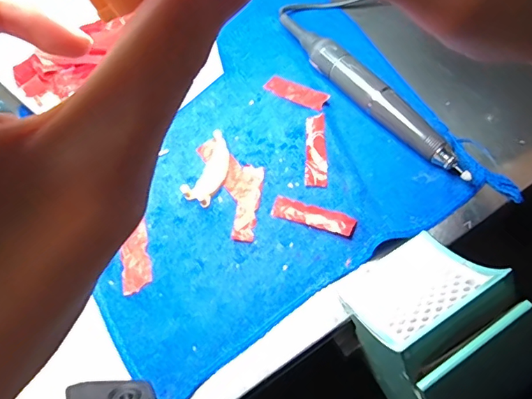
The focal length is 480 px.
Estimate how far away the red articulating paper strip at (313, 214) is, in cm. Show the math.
Endpoints: (273, 204), (355, 228)
True size ~ 6.1 cm
Size in pixels = sqrt((355 - 273)**2 + (228 - 204)**2) = 85 px
Distance from the camera = focal length * true size / size in pixels = 480 * 6.1 / 85 = 34.4 cm
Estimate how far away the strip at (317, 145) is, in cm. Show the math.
Endpoints: (317, 114), (316, 187)
True size ~ 5.5 cm
Size in pixels = sqrt((317 - 316)**2 + (187 - 114)**2) = 73 px
Distance from the camera = focal length * true size / size in pixels = 480 * 5.5 / 73 = 36.2 cm
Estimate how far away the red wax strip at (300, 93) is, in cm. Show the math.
Endpoints: (266, 82), (325, 103)
True size ~ 5.2 cm
Size in pixels = sqrt((325 - 266)**2 + (103 - 82)**2) = 63 px
Distance from the camera = focal length * true size / size in pixels = 480 * 5.2 / 63 = 39.6 cm
